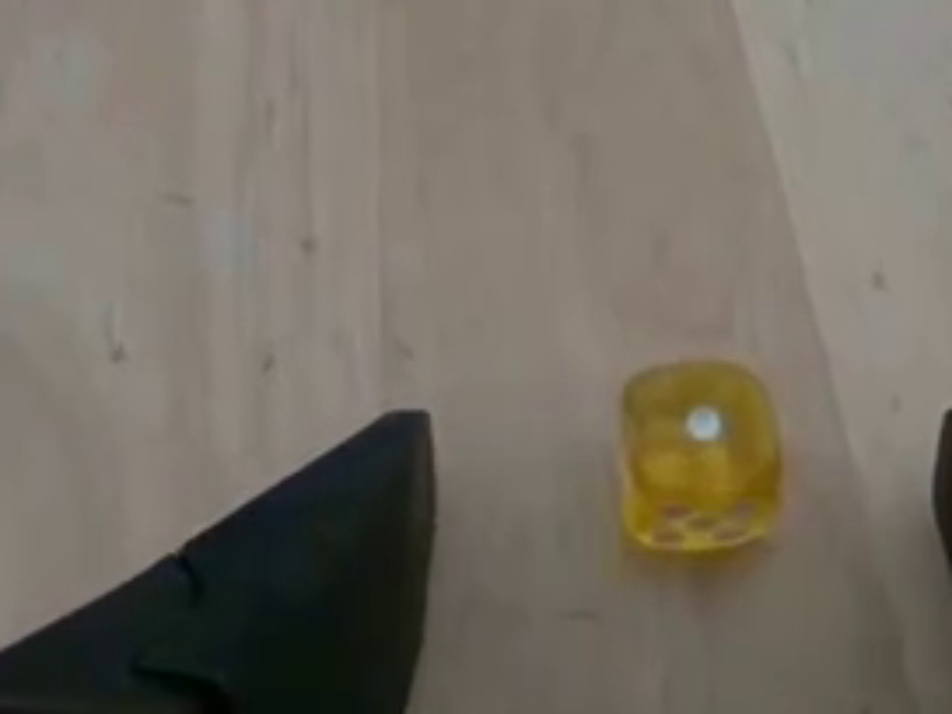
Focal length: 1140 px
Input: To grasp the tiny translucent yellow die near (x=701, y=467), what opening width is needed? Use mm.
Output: around 14 millimetres
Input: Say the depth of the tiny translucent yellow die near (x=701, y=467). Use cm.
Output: around 10.3 centimetres
